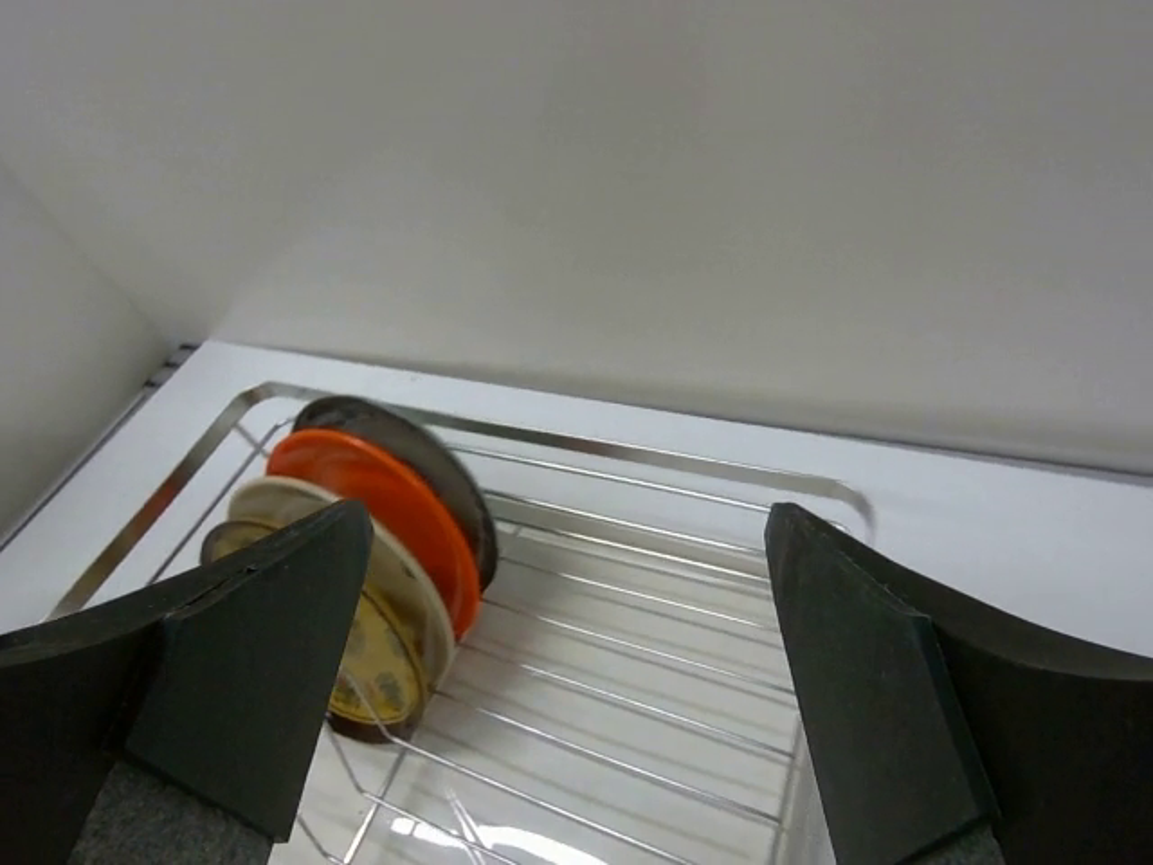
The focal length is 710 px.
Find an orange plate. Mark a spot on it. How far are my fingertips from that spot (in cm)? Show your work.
Where the fingertips would meet: pixel (564, 518), depth: about 14.9 cm
Orange plate: pixel (343, 464), depth: about 36.7 cm
Forward = object depth - fingertip depth = 36.7 - 14.9 = 21.8 cm
Right of the fingertips: about -12.4 cm
Down from the fingertips: about 0.0 cm
Distance = sqrt(forward^2 + right^2 + down^2) = sqrt(21.8^2 + (-12.4)^2 + 0.0^2) = 25.1 cm
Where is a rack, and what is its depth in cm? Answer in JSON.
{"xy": [609, 721], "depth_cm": 39.1}
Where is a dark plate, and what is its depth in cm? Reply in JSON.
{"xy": [354, 415], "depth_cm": 37.8}
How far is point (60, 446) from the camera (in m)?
0.721
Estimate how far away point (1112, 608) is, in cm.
39.8
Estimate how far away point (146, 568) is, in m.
0.572
